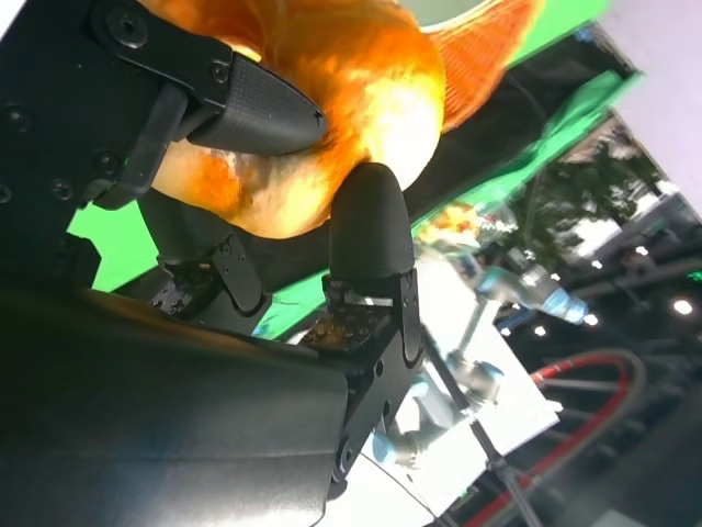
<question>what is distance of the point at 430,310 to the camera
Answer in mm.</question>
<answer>2129</answer>
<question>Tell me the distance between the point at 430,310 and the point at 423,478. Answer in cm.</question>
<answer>77</answer>
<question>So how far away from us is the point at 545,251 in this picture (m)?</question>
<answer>4.23</answer>
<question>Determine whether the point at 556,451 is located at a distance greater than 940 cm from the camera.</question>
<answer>no</answer>
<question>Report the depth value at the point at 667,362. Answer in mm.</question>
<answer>4015</answer>
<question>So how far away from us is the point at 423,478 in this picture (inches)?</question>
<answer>76</answer>
